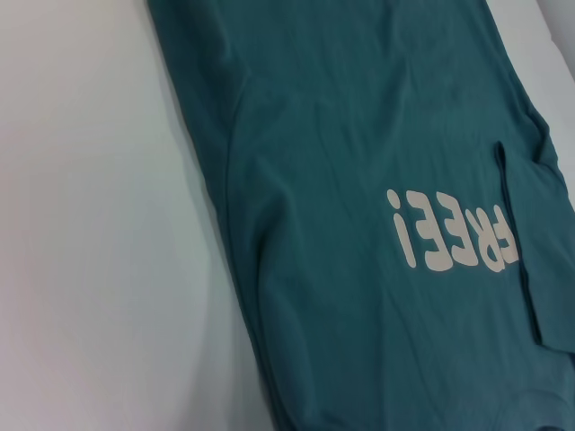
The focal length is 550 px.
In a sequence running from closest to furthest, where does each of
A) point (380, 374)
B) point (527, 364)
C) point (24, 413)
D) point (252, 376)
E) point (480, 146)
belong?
point (24, 413)
point (252, 376)
point (380, 374)
point (527, 364)
point (480, 146)

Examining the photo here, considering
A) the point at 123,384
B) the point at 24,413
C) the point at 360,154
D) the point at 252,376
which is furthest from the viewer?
the point at 360,154

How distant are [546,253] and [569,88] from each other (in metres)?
0.481

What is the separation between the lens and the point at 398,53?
427mm

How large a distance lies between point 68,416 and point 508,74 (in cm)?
58.1

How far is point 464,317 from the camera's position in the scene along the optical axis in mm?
344

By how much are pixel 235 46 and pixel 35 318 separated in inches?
5.95

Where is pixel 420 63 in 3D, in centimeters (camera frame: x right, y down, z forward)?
(11.3, -12.8, 45.2)

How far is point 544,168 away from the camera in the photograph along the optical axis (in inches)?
21.29

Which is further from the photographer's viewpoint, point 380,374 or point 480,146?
point 480,146

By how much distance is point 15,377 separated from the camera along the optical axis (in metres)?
0.156

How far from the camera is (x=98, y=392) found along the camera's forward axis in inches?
6.71

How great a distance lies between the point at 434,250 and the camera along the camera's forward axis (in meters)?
0.350

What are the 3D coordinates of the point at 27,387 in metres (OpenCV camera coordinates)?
(-0.072, 0.048, 0.157)

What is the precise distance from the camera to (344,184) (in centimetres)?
30.2

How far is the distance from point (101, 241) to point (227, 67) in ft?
0.333

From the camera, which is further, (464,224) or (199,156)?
(464,224)

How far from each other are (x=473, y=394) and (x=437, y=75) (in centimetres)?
27.2

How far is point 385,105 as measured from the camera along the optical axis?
0.379 meters

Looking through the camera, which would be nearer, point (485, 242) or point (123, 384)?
point (123, 384)

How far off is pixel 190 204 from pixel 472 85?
38.7cm

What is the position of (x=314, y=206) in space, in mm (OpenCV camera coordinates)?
(16, -6, 272)

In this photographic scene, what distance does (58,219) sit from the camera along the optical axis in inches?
7.19
